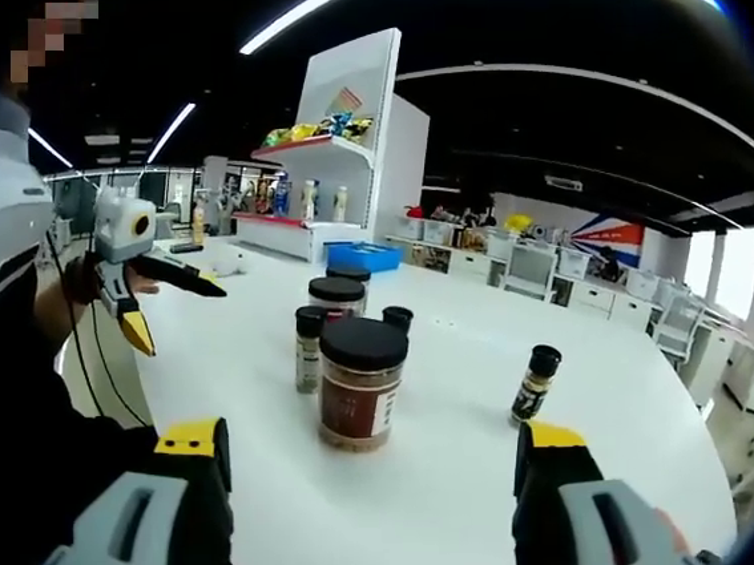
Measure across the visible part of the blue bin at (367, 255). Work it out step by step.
Real size ≈ 31.4 cm
Edge pixels: (327, 257), (400, 257)
Apparent size = 400 − 327 = 73 px
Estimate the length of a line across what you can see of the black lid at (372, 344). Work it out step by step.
Real size ≈ 7.8 cm
Edge pixels: (321, 344), (407, 344)
Apparent size = 407 − 321 = 86 px
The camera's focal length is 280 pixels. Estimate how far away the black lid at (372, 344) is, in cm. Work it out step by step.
Depth = focal length × real size ÷ apparent size = 280 × 7.8 ÷ 86 = 25.4 cm
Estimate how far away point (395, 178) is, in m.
3.181
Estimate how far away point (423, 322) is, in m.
0.650
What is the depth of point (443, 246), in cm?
268.9
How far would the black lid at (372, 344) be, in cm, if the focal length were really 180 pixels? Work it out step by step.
Depth = focal length × real size ÷ apparent size = 180 × 7.8 ÷ 86 = 16.3 cm
